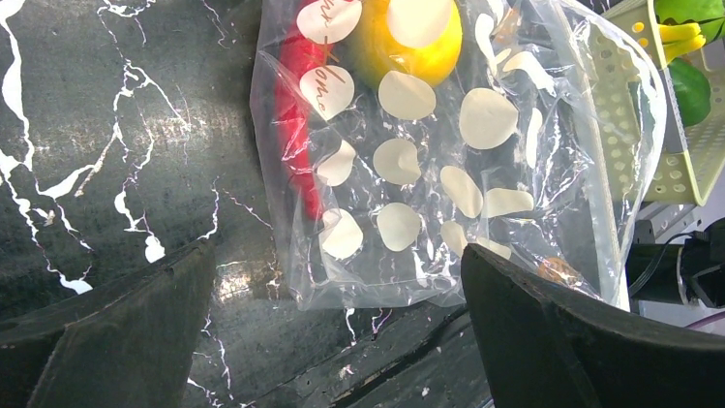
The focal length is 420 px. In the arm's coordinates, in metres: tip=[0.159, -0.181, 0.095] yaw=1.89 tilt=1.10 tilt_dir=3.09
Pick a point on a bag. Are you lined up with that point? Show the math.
Bag: pixel (444, 159)
Going straight down, the gripper lands at: (241, 249)
Offset right in the image ≈ 0.080 m
Offset up in the image ≈ 0.046 m
Image right, in the arm's axes = (cos(yaw), sin(yaw)) = (cos(1.89), sin(1.89)) = (-0.314, 0.949)
Image up, in the arm's axes = (-sin(yaw), cos(yaw)) = (-0.949, -0.314)
Move = offset right × image right + offset up × image up = 0.080 × (-0.314, 0.949) + 0.046 × (-0.949, -0.314) = (-0.069, 0.061) m
Target = tip + move = (0.159, -0.181) + (-0.069, 0.061) = (0.090, -0.120) m
Distance to move = √((-0.069)² + 0.061²) = 0.092 m
Lined up (within 0.02 m)? 0.092 ≥ 0.02, so no
